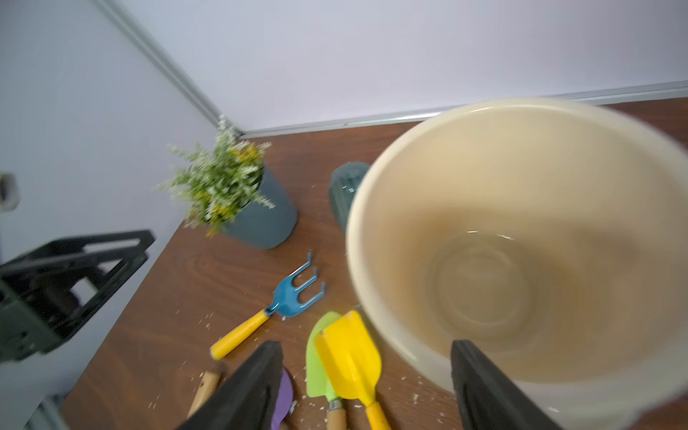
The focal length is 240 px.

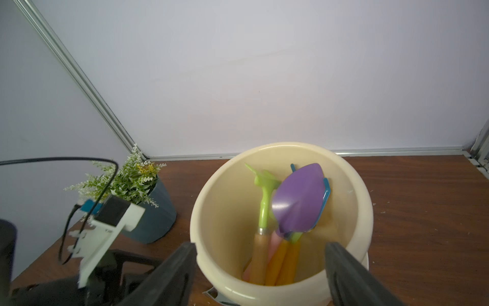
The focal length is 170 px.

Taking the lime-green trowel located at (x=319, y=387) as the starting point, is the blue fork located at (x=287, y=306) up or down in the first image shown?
Up

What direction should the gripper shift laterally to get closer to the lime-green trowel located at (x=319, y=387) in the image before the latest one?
Left

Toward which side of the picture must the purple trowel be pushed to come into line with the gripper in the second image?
Left

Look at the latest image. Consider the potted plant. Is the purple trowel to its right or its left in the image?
Right

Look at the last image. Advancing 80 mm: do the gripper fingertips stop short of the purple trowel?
Yep

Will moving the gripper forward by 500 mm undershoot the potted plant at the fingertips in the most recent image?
Nope

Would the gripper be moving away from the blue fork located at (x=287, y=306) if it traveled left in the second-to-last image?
Nope

